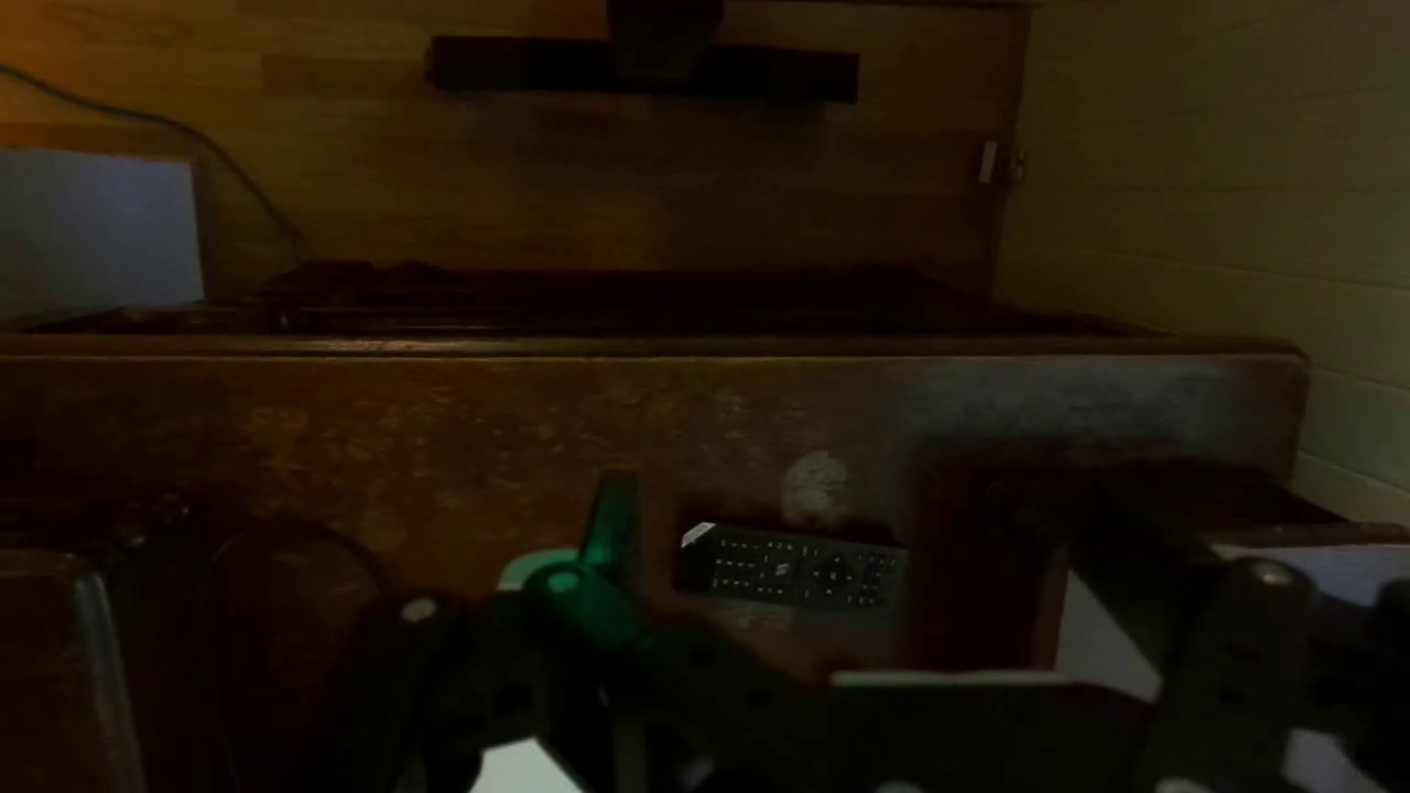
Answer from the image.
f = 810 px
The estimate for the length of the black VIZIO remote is 157 millimeters.
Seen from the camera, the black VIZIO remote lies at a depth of 558 millimeters.
